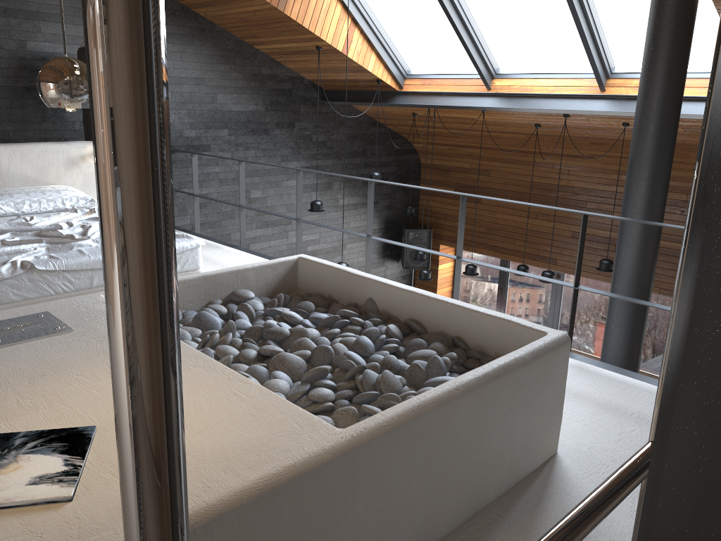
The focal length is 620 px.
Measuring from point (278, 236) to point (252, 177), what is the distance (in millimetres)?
938

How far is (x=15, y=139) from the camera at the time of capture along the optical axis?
20.6 ft

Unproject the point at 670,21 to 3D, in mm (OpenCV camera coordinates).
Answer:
(1972, -1574, 3969)

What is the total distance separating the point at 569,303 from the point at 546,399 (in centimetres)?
731

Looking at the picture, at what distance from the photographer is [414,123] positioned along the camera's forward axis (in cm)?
863

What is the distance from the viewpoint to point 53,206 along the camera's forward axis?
188 inches

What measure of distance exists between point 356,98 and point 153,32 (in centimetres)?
847

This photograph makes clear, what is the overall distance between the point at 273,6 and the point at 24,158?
2.85 metres

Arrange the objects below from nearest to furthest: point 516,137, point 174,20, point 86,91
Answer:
1. point 86,91
2. point 174,20
3. point 516,137

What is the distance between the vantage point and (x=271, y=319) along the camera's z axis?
3.30 metres

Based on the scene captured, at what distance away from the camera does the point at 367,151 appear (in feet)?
31.5

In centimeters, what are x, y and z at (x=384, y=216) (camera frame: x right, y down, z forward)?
(40, -86, 1018)

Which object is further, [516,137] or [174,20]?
[516,137]

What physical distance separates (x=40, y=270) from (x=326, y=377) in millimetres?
1818

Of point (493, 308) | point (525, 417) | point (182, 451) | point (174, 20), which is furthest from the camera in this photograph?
point (493, 308)

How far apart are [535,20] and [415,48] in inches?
67.2

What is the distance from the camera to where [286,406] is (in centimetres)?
200

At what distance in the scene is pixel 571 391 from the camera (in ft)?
11.5

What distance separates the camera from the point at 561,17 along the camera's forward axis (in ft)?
19.0

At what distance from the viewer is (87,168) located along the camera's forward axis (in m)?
5.36

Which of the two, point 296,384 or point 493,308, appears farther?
point 493,308

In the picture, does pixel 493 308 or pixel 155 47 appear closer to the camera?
pixel 155 47

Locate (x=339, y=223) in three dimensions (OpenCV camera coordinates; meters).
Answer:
(-0.32, -0.69, 9.49)
